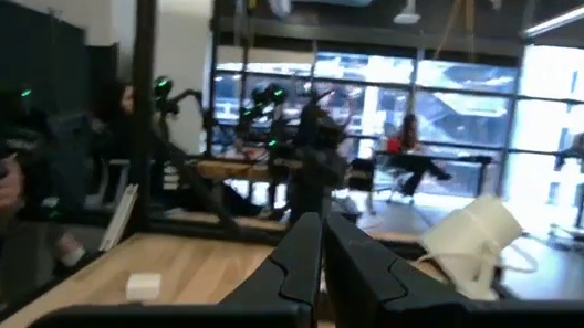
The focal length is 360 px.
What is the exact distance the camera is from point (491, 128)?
393.9 centimetres

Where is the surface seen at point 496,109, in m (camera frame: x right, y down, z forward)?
(2.241, -0.595, 3.915)

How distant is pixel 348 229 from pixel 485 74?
444.7cm

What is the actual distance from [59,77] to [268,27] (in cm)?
212.0

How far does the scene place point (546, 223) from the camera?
3.531 metres

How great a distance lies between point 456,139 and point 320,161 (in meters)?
3.852

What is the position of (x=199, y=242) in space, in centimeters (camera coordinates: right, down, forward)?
(-20.0, 17.0, 77.2)

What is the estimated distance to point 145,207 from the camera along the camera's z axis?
79.1 centimetres

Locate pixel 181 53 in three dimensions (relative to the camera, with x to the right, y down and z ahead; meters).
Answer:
(-1.099, -1.103, 3.591)

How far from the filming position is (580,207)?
11.402ft

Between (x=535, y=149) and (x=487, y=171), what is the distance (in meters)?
0.581

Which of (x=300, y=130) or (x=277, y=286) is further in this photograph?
(x=300, y=130)

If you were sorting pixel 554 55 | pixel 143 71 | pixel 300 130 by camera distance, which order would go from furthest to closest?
pixel 554 55
pixel 143 71
pixel 300 130

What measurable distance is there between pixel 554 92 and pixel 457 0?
1.454 meters

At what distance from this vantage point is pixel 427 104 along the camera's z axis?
3966mm

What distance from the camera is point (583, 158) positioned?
333.7 centimetres

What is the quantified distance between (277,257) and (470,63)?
4.428 meters

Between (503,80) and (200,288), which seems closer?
(200,288)

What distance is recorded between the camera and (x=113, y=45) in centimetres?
352.6

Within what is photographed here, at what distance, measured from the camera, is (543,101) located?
12.672 ft

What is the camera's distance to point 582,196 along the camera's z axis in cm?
347.0

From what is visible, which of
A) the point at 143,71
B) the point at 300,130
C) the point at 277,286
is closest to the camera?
the point at 277,286
